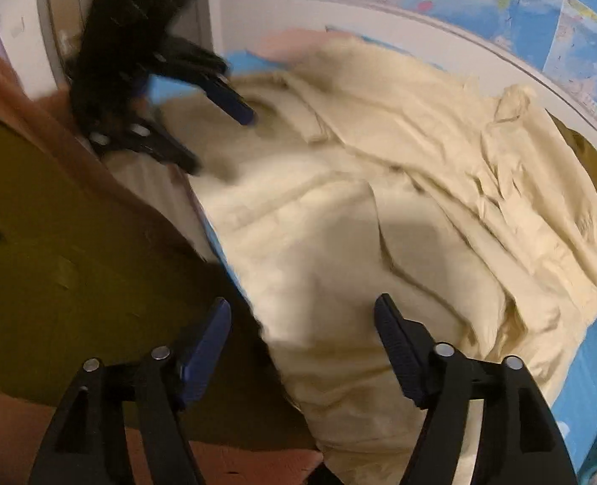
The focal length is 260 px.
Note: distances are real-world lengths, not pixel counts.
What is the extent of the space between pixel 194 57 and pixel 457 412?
0.236 meters

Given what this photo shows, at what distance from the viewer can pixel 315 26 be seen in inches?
24.23

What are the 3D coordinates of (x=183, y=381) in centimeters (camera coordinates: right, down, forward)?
(-3.4, 4.1, 6.4)

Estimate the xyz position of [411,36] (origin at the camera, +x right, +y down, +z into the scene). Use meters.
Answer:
(0.258, -0.476, 0.417)

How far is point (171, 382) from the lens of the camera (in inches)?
2.48

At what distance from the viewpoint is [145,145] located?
0.135m

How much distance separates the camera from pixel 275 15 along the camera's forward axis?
2.273 ft

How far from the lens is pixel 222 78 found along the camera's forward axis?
15.9cm

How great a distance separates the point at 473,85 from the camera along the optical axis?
37.5 cm

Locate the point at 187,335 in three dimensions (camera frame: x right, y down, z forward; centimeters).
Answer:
(-4.0, 3.3, 8.3)

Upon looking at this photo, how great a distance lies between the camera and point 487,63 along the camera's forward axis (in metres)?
0.317

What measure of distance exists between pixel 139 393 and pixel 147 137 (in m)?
0.144

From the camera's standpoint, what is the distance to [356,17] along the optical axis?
0.493 metres

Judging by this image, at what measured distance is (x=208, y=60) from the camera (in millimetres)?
148
